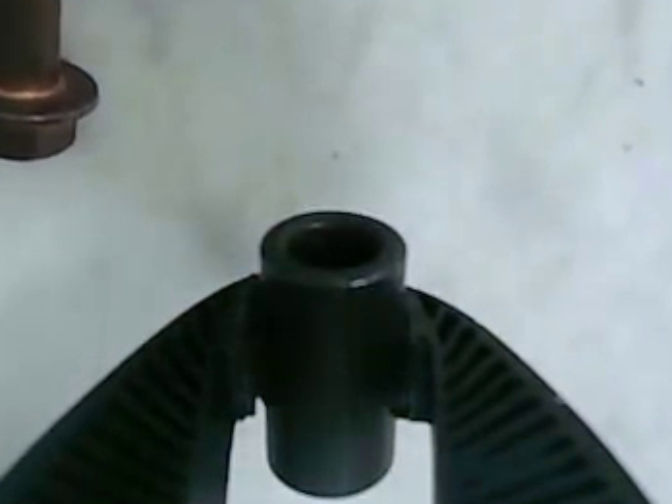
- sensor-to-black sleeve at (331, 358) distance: 0.120 m
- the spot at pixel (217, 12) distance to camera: 0.137 m
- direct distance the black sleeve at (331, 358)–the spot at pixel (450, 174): 0.044 m
